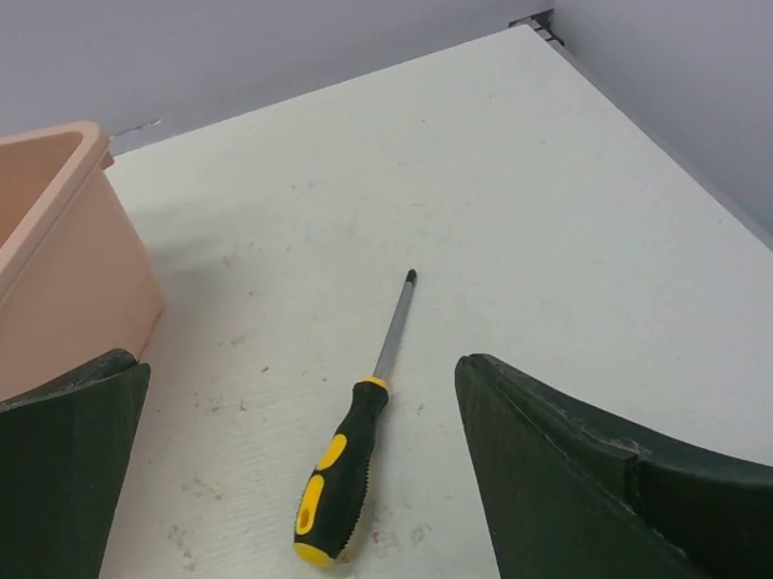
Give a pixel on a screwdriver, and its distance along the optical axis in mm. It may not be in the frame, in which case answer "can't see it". (342, 466), 267 mm
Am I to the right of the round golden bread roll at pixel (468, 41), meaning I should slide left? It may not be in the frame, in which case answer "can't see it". can't see it
